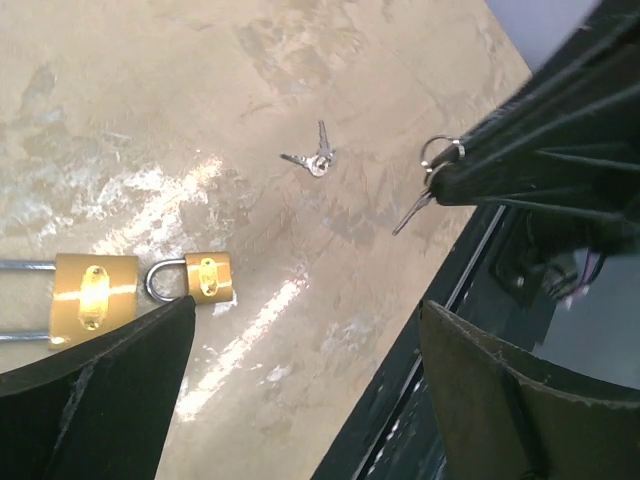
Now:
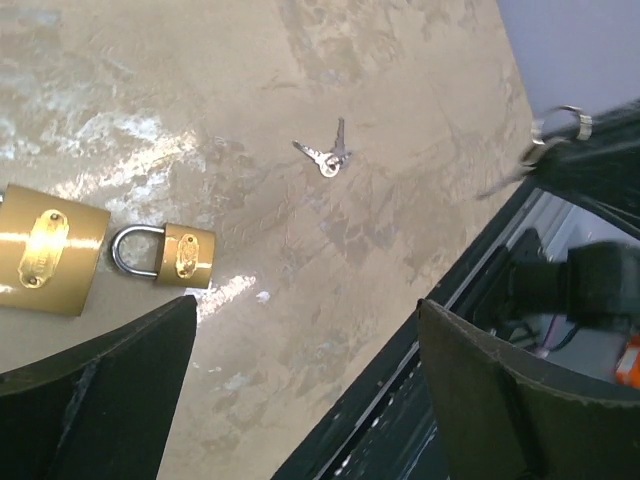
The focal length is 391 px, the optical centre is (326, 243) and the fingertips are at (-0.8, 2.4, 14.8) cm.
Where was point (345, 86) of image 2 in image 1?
[317, 90]
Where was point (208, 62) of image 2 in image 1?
[188, 108]
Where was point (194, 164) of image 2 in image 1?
[197, 198]
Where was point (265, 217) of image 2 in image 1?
[270, 227]
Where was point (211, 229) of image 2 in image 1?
[224, 250]
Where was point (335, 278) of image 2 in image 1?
[348, 265]
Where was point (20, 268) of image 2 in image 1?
[80, 317]
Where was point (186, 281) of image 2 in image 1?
[213, 298]
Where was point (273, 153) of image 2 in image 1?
[264, 169]
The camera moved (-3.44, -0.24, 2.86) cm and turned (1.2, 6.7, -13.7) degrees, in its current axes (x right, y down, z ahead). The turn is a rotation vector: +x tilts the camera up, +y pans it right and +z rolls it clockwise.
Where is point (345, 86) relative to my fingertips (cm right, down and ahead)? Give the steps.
In image 1: (317, 90)
Lens distortion: small
Corrected for the turn = (317, 90) rotated by (-1.2, -6.7, 13.7) degrees = (307, 95)
Shift in x = 307 - 345 = -38 px
Pixels from centre = 307 - 326 = -19 px
Depth = (focal length * move right - pixels from centre * move ahead) / shift = (391 * (-3.44) - (-19) * 2.86) / (-38) = (-1345.04 - (-54.34)) / (-38) = -1290.7 / (-38) = 34.0 cm
Right of the camera = (x - centre x) * depth / focal length = (345 - 326) * 34.0 / 391 = 1.7 cm
Down from the camera = (y - centre y) * depth / focal length = (86 - 243) * 34.0 / 391 = -13.7 cm
Offset = (right, down, depth) - fingertips = (1.7, -13.7, 34.0) - (-0.8, 2.4, 14.8) = (2.5, -16.1, 19.2) cm
Between the fingers? no
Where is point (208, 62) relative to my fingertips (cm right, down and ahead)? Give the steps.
In image 1: (188, 108)
Lens distortion: small
Corrected for the turn = (188, 108) rotated by (-1.2, -6.7, 13.7) degrees = (173, 76)
Shift in x = 173 - 208 = -35 px
Pixels from centre = 173 - 326 = -153 px
Depth = (focal length * move right - pixels from centre * move ahead) / shift = (391 * (-3.44) - (-153) * 2.86) / (-35) = (-1345.04 - (-437.58)) / (-35) = -907.46 / (-35) = 25.9 cm
Right of the camera: about -7.9 cm
Down from the camera: about -12.1 cm
Offset = (right, down, depth) - fingertips = (-7.9, -12.1, 25.9) - (-0.8, 2.4, 14.8) = (-7.1, -14.5, 11.1) cm
Between the fingers? no
